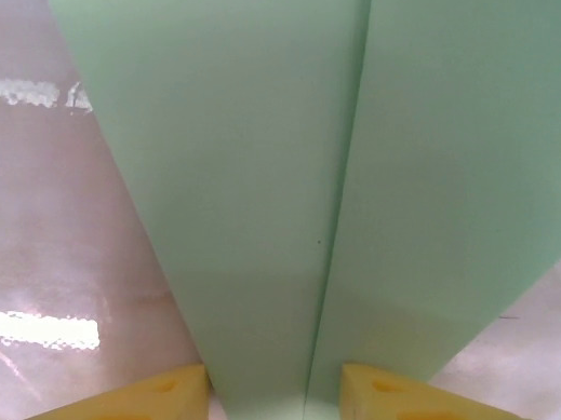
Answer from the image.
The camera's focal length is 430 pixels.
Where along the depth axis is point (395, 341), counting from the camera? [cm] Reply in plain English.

That's 9.1 centimeters.

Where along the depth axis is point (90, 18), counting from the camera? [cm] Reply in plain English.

That's 6.8 centimeters.

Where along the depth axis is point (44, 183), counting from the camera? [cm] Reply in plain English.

That's 7.5 centimeters.

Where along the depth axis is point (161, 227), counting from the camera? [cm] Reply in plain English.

That's 7.9 centimeters.

